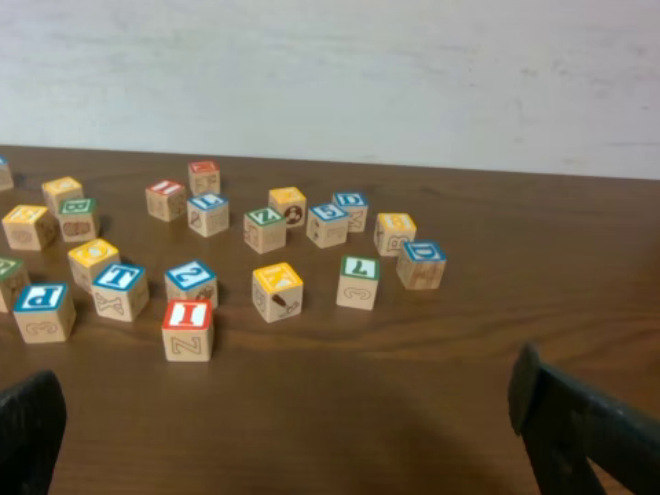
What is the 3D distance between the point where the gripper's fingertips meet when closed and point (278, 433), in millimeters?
183

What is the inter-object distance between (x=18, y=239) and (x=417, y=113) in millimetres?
471

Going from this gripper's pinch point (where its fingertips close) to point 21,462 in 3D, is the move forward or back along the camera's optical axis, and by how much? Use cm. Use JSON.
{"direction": "back", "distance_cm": 1.9}

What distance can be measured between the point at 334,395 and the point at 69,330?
19.2 centimetres

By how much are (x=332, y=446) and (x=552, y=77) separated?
523mm

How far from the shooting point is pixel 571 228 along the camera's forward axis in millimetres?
511

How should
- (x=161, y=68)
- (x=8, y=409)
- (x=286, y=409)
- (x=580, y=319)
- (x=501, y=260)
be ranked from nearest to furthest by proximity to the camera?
(x=8, y=409)
(x=286, y=409)
(x=580, y=319)
(x=501, y=260)
(x=161, y=68)

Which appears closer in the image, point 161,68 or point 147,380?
point 147,380

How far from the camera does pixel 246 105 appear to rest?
1.834ft

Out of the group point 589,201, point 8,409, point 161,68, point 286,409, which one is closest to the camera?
point 8,409

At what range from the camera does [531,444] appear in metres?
0.10

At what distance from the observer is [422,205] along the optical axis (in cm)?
52.6

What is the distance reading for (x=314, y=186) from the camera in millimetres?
541

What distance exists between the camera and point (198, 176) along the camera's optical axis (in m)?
0.47

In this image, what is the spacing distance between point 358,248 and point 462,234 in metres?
0.12

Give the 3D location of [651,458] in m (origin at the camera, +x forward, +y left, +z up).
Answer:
(0.067, -0.044, -0.029)

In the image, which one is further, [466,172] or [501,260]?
[466,172]

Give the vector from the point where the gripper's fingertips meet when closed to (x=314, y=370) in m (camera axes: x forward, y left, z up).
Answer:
(0.208, 0.001, -0.049)

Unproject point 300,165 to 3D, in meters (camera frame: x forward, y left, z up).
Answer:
(0.588, 0.040, 0.108)

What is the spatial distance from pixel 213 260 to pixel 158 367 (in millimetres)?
126

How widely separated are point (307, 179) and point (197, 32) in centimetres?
21.7

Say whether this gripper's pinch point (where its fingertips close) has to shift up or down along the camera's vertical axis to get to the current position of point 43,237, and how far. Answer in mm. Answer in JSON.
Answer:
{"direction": "up", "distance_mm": 44}

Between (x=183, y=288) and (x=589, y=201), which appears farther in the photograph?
(x=589, y=201)

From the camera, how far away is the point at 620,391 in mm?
319

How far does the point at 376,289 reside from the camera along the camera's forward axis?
0.35 m

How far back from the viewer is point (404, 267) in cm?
38.8

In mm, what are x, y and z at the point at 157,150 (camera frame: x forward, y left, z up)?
(582, 234, 132)
